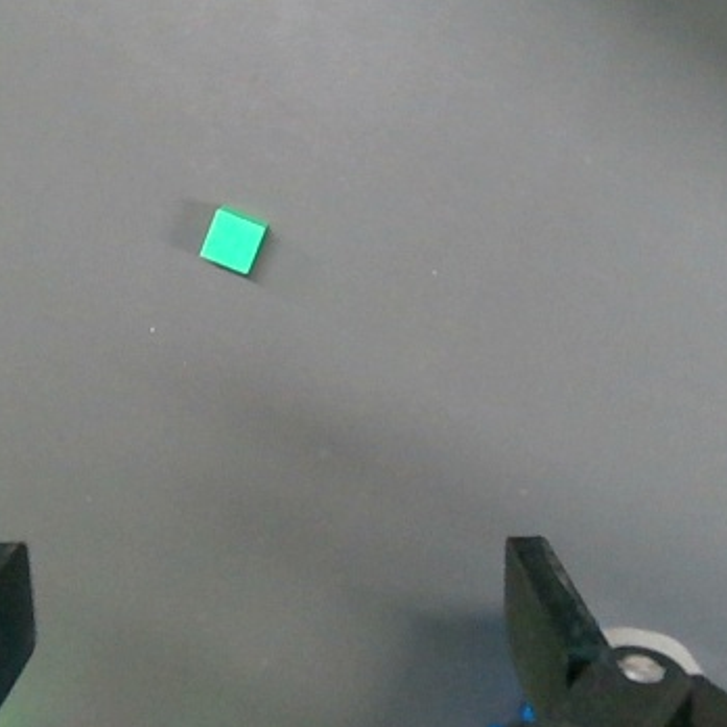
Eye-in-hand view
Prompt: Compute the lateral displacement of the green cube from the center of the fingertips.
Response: 5.2cm left.

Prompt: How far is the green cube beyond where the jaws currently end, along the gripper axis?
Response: 42.0cm.

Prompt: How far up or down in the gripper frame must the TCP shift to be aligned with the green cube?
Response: 6.1cm up.

